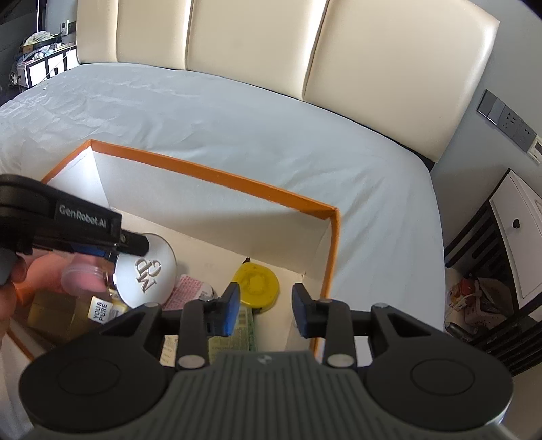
(1) which is nearer, point 262,237 or point 407,62
Solution: Point 262,237.
(2) which is nearer, point 265,321 or point 363,141
Solution: Point 265,321.
(3) which is nearer, point 264,227 or point 361,270
Solution: Point 264,227.
